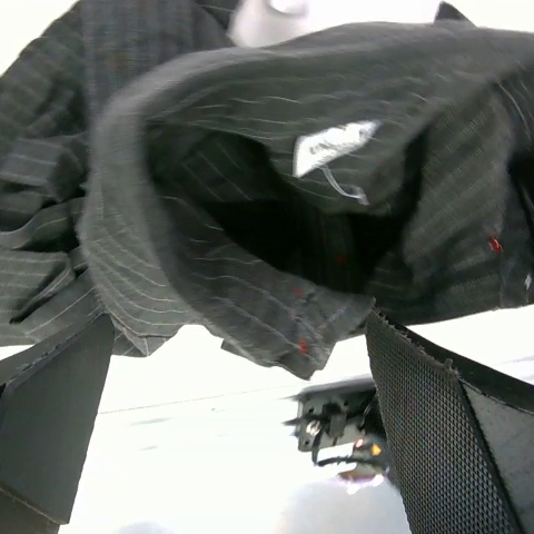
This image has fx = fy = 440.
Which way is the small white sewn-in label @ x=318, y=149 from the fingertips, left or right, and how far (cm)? 3.2 cm right
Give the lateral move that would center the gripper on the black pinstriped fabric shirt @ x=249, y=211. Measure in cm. 1.1 cm right
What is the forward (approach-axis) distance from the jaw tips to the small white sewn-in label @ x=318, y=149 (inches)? 2.4 in
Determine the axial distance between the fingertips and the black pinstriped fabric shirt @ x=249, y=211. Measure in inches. 6.6 in
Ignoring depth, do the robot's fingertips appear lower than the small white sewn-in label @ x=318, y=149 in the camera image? yes
